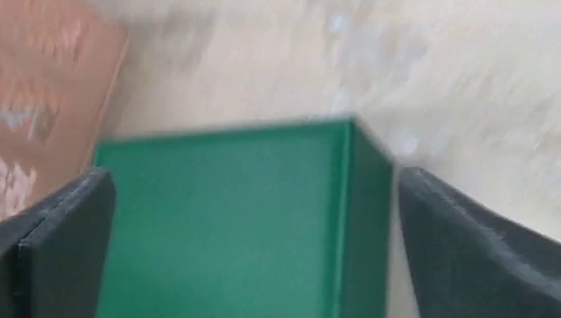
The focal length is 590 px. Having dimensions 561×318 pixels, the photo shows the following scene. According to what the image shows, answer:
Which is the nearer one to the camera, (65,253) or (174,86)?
(65,253)

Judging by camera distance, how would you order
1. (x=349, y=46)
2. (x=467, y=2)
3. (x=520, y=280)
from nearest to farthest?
1. (x=520, y=280)
2. (x=467, y=2)
3. (x=349, y=46)

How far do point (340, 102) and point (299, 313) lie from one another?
0.200m

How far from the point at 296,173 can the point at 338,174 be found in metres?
0.029

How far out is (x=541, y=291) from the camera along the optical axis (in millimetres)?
77

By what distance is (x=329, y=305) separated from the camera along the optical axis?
356 mm

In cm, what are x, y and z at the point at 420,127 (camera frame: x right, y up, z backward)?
(10.7, 2.5, -45.8)

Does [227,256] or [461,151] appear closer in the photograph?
[227,256]

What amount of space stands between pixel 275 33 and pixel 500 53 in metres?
0.207

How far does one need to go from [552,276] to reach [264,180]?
0.320 meters

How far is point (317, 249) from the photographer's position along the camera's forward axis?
1.204ft

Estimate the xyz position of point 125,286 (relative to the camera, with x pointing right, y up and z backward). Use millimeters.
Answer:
(-111, -90, -423)

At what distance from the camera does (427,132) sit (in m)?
0.454

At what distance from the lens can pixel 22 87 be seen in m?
0.540

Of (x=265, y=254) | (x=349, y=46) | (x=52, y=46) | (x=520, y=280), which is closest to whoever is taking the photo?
(x=520, y=280)

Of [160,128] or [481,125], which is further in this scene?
[160,128]

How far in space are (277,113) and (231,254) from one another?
0.562 feet

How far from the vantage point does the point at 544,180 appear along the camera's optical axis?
1.329 feet

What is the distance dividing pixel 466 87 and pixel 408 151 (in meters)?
0.066

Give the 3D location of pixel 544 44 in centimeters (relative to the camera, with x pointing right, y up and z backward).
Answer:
(19.3, 8.5, -43.4)

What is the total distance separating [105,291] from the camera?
1.411 ft

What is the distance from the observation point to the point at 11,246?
9.2 centimetres

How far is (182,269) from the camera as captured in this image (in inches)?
15.92
